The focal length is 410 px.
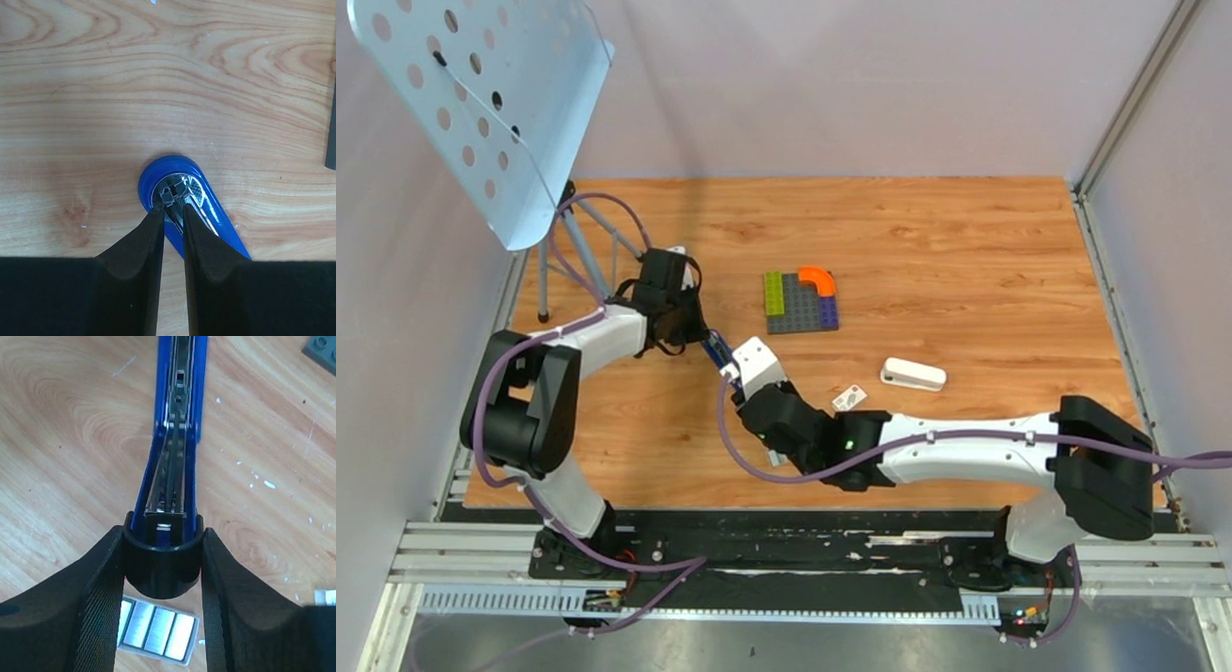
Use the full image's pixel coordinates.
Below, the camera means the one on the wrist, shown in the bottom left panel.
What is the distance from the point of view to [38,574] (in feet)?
0.850

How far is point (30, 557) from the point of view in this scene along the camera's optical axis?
260mm

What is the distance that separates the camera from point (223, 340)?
0.962 ft

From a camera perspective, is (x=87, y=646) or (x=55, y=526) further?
(x=55, y=526)

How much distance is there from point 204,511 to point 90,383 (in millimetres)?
119

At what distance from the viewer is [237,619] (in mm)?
68

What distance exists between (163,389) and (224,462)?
0.471ft

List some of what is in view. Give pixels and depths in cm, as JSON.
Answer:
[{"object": "staples", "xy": [159, 627], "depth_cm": 25.6}, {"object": "stapler", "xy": [184, 380], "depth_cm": 14.4}]

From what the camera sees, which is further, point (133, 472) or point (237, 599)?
point (133, 472)

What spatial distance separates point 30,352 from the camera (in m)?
0.276

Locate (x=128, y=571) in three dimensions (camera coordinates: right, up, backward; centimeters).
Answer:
(-1.3, -2.2, -13.2)

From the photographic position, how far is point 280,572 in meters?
0.277

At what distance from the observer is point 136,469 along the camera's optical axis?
0.900 feet

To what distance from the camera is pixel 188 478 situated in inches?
5.40

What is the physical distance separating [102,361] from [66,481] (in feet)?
0.290

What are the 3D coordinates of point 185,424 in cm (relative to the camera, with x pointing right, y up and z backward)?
(0.6, 2.8, -14.1)

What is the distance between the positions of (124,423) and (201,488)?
0.228ft

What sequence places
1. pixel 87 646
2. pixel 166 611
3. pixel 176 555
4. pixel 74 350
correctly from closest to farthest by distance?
pixel 87 646 → pixel 176 555 → pixel 166 611 → pixel 74 350
